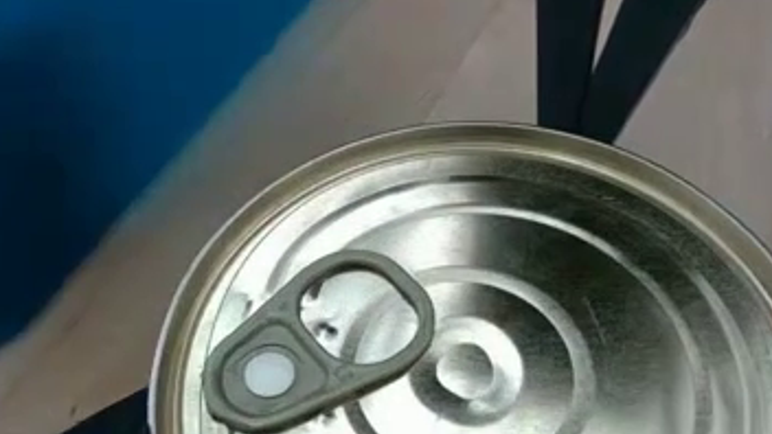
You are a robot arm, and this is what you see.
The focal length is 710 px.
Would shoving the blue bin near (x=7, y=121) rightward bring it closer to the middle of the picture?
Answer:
yes
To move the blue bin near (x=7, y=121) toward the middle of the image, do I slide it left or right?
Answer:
right
